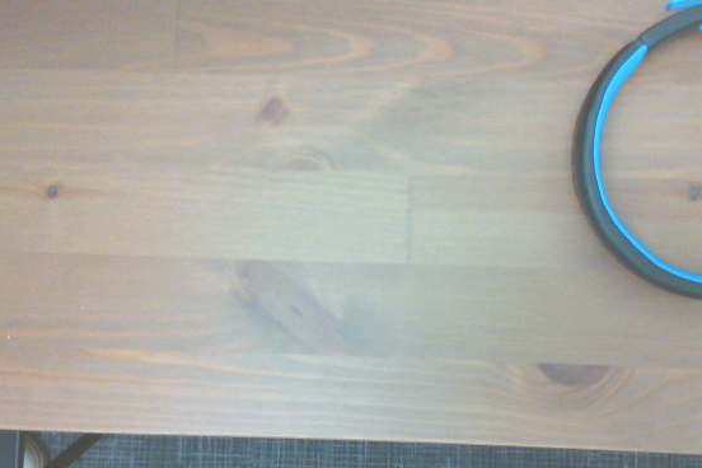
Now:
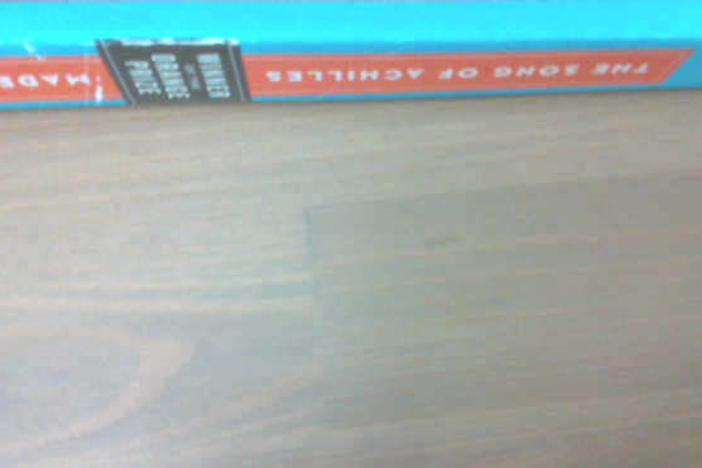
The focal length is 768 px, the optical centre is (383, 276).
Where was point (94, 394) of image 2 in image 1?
[585, 57]
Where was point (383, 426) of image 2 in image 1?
[701, 85]
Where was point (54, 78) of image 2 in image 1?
out of view
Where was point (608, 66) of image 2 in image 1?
out of view
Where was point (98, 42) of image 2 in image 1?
out of view
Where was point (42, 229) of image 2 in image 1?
out of view
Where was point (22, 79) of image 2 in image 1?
out of view
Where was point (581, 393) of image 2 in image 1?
out of view
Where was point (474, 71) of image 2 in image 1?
out of view
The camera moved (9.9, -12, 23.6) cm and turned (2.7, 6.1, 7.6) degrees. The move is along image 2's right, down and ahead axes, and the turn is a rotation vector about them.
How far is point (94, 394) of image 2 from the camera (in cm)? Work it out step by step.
Same point in image 1: (585, 57)
Lens distortion: small
Corrected for the turn = (585, 57) rotated by (-2.7, -6.1, -7.6) degrees = (471, 81)
Parallax in x = 471 - 94 = 377 px
Pixels from centre = 471 - 383 = 88 px
Depth = (focal length × move right - pixels from centre × move ahead) / parallax = (768 × 9.9 - 88 × 23.6) / 377 = (7603.2 - 2076.8) / 377 = 5526.4 / 377 = 14.7 cm
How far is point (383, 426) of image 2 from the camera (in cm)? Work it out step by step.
Same point in image 1: (701, 85)
Lens distortion: small
Corrected for the turn = (701, 85) rotated by (-2.7, -6.1, -7.6) degrees = (582, 96)
Parallax in y = 96 - 426 = -330 px
Pixels from centre = 96 - 276 = -180 px
Depth = (focal length × move down - pixels from centre × move ahead) / parallax = (768 × (-12) - (-180) × 23.6) / (-330) = (-9216 - (-4248)) / (-330) = -4968 / (-330) = 15.1 cm
